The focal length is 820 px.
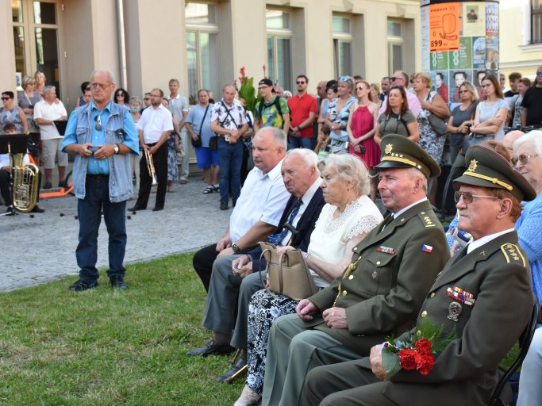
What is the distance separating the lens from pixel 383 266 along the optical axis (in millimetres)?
4133

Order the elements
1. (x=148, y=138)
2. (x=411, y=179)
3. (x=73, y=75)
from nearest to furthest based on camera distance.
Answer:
(x=411, y=179)
(x=148, y=138)
(x=73, y=75)

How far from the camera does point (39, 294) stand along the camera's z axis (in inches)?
309

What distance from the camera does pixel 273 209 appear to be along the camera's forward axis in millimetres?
6122

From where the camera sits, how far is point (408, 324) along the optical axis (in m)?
4.07

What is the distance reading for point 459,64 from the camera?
43.1 feet

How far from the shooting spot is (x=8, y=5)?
15.7 meters

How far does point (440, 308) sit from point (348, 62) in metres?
21.0

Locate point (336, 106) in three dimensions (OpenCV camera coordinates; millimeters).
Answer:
(1034, -1532, 12994)

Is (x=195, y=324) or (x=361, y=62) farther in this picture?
(x=361, y=62)

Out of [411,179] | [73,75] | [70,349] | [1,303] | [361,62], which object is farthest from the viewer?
[361,62]

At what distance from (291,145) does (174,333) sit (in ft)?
29.9

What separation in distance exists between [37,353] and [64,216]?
716 centimetres

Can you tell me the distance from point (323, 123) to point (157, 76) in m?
5.30

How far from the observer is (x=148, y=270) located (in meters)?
8.76

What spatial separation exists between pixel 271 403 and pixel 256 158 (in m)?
2.33

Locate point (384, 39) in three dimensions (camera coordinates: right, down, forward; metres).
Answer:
(3.36, -4.85, 24.20)

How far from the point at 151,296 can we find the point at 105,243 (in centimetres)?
307

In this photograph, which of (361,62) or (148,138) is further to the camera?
(361,62)

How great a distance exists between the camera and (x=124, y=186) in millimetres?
7983

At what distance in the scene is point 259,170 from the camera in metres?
6.42

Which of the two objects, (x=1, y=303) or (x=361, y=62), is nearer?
(x=1, y=303)

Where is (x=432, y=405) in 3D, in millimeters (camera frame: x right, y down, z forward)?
(654, 820, 3301)
